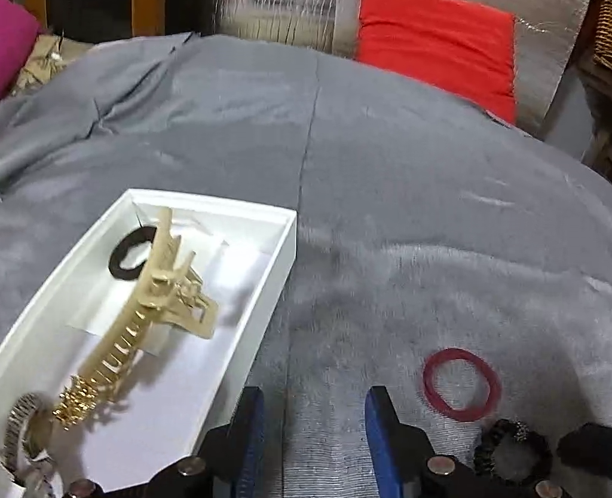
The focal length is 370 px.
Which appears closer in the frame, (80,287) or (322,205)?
(80,287)

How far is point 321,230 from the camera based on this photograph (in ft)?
1.036

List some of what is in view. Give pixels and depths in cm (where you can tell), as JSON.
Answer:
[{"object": "red cushion", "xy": [437, 42], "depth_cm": 72.3}, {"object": "silver watch", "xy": [25, 449], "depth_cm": 12.5}, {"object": "black scrunchie", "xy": [511, 452], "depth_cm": 17.2}, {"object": "white tray", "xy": [252, 312], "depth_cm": 18.1}, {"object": "black hair tie", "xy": [127, 258]}, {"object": "red band", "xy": [461, 385]}]

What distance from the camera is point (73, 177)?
340 millimetres

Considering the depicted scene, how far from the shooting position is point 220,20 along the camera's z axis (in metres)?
0.878

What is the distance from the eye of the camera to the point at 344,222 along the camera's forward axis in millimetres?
328

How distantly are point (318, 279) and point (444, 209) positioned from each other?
0.177m

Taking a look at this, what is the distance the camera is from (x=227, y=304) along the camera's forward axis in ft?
0.744

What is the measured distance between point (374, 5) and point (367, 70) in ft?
0.975

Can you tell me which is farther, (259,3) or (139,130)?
(259,3)

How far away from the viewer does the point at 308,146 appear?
1.453ft

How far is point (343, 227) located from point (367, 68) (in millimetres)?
468

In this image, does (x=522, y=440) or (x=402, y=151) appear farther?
(x=402, y=151)

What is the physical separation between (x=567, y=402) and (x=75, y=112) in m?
0.644

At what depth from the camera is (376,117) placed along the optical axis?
55.0 cm

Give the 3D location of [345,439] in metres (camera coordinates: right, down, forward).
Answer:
(0.021, 0.101, 0.177)

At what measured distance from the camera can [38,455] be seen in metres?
0.132

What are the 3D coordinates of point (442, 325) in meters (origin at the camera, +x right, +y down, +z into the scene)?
(0.099, 0.053, 0.247)
